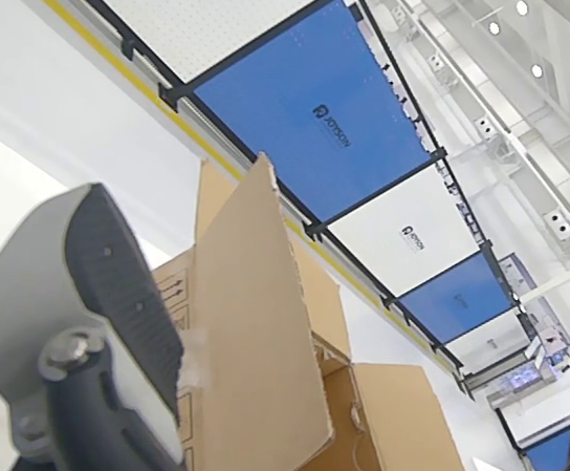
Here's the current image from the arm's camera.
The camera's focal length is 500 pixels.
From the camera, how far is the point at column 520, row 432? Roughly is fine. The camera is 690 centimeters from the point at column 520, row 432.
Looking at this photo, what's the depth of the point at column 275, row 84? Roughly is fine. 282 centimeters, roughly.
Camera distance of the point at column 284, row 186? Roughly is fine. The camera is 344 centimeters from the point at column 284, row 186.
Who's farther from the camera here, the point at column 492, row 275 or the point at column 162, row 137? It's the point at column 492, row 275.
